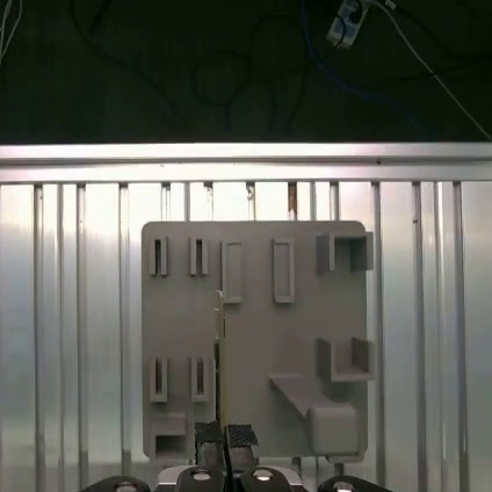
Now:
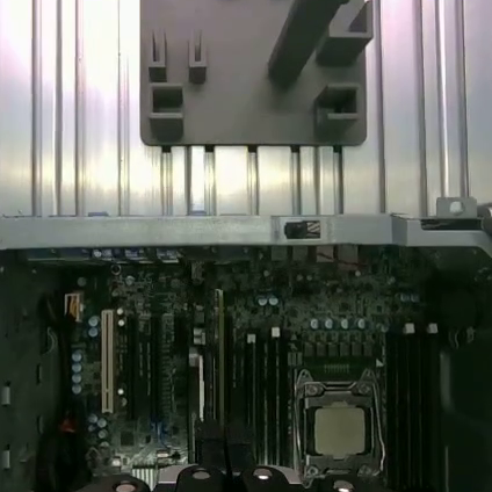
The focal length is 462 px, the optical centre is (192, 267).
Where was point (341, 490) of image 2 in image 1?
on the gripper
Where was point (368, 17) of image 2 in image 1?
[370, 357]
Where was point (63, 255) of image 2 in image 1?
out of view
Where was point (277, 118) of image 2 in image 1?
[279, 435]
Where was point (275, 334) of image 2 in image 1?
out of view
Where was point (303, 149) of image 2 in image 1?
[304, 461]
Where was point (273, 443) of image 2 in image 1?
out of view
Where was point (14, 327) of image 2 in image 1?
out of view
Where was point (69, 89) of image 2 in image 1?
[71, 402]
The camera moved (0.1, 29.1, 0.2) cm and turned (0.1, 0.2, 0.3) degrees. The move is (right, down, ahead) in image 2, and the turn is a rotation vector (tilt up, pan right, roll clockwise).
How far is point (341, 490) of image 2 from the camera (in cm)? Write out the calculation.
In image 1: it moves with the camera, so can't triangulate
Depth ≈ 10.6 cm
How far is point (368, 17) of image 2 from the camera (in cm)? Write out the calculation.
In image 1: (370, 357)
Lens distortion: small
With the camera's turn undone = (370, 357) rotated by (-0.1, -0.2, -0.3) degrees = (369, 357)
Disparity in y = 357 - 17 = 340 px
Pixels from centre = 357 - 267 = 90 px
Depth = (focal length · move down - pixels from centre · move ahead) / disparity = (462 · 29.1 - 90 · 0.2) / 340 = (13444.2 - 18) / 340 = 13426.2 / 340 = 39.5 cm
